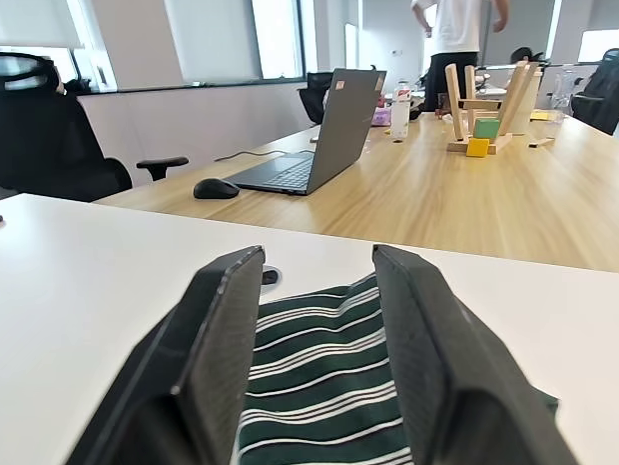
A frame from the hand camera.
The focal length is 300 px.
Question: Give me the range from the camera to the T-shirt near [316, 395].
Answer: 189 millimeters

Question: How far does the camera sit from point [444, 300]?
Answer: 64 millimeters

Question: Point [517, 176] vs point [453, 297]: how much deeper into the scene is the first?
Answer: 560 millimeters

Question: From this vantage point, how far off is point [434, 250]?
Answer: 377 millimeters

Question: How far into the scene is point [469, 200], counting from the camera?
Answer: 529 millimeters

